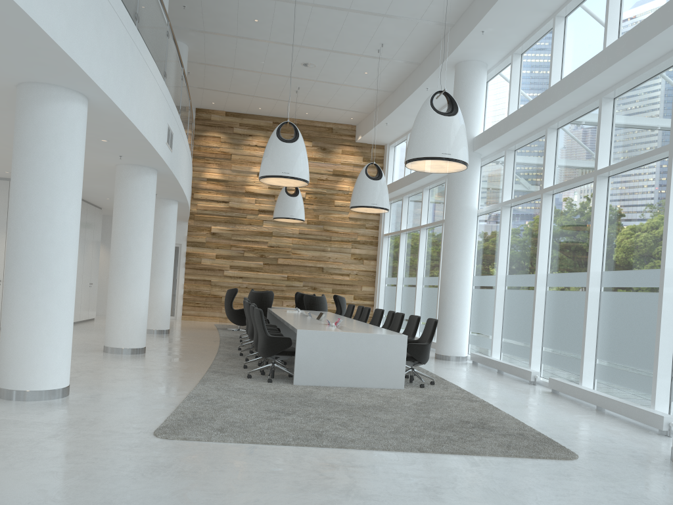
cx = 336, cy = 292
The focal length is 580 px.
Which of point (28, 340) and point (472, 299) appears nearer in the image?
point (28, 340)

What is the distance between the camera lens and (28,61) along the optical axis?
510 cm

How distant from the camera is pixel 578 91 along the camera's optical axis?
8136mm

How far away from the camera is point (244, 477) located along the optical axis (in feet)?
12.8

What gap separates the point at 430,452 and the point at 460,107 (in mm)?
8969

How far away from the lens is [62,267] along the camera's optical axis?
584cm

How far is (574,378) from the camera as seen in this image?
8.64 metres

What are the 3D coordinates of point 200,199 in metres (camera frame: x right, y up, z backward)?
(-4.29, 2.95, -18.43)

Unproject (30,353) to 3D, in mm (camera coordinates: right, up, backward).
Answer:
(-2985, -590, -5686)

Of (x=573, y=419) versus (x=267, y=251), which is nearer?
(x=573, y=419)

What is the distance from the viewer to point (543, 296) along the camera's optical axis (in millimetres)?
9705

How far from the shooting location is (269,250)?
61.4 feet

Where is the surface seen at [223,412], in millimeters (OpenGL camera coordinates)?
(-1107, -1175, -5722)

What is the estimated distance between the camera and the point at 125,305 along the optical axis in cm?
950

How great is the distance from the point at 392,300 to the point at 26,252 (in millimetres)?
13507

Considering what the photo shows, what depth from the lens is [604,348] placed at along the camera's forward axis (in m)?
7.94

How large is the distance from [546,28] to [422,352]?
20.6 feet

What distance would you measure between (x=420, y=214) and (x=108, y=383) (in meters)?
10.9

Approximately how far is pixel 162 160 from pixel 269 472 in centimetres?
639

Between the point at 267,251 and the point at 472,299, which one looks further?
the point at 267,251

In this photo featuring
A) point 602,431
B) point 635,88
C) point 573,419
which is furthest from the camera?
point 635,88

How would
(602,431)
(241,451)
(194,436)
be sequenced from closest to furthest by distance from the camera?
(241,451)
(194,436)
(602,431)

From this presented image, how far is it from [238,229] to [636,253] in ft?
43.5
